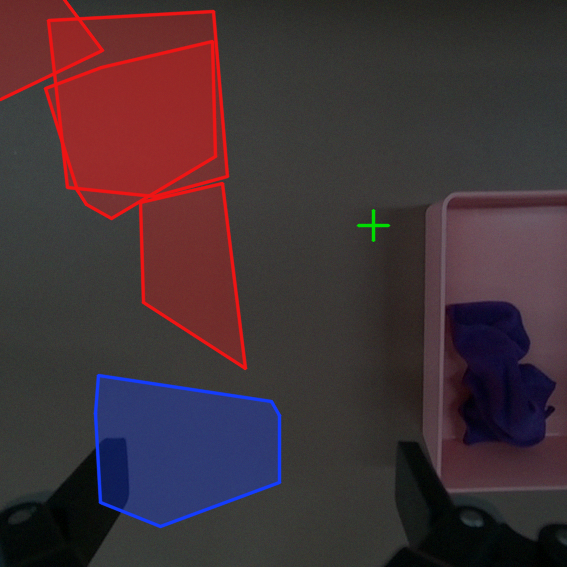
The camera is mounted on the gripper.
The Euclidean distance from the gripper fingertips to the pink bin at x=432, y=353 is 38.6cm.
